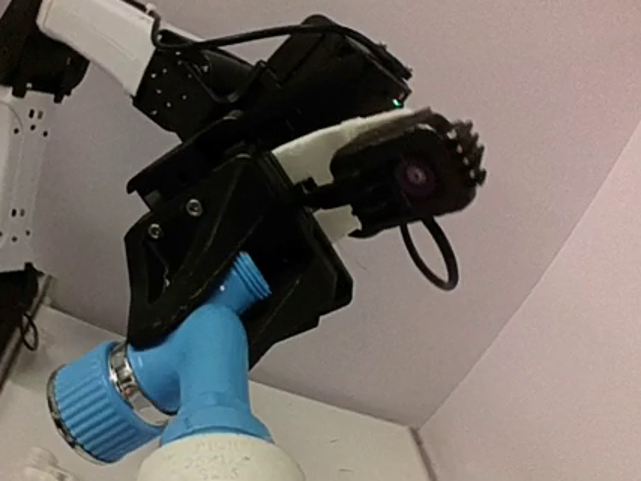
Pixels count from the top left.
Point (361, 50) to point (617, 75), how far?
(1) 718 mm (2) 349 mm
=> 1
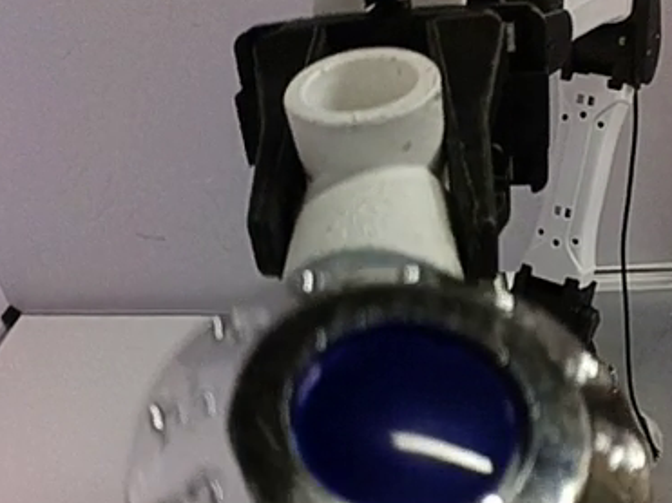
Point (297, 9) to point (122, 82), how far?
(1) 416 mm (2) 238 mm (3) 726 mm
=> 2
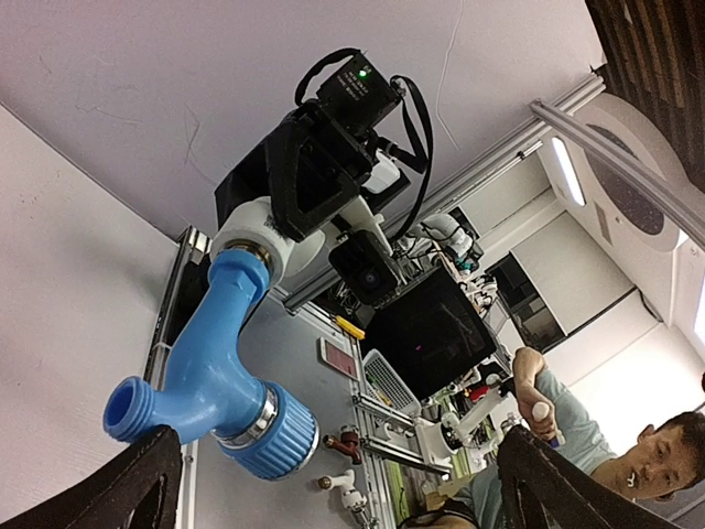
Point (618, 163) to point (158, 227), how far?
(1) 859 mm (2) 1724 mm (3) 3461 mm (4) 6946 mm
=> 1
